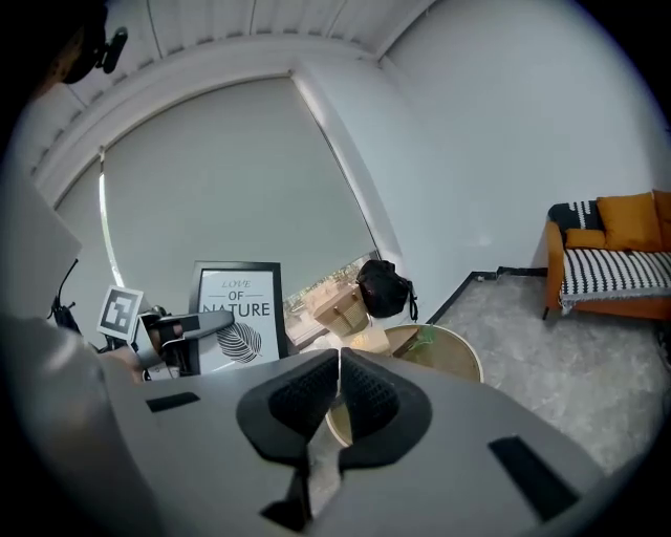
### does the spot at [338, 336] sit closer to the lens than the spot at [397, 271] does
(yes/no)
yes

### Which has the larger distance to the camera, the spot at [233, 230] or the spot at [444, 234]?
The spot at [444, 234] is further away.

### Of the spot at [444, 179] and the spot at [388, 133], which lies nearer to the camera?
Going with the spot at [388, 133].

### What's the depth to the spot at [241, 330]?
Maybe 8.9 inches.

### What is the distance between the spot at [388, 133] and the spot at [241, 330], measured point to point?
roughly 60.5 inches

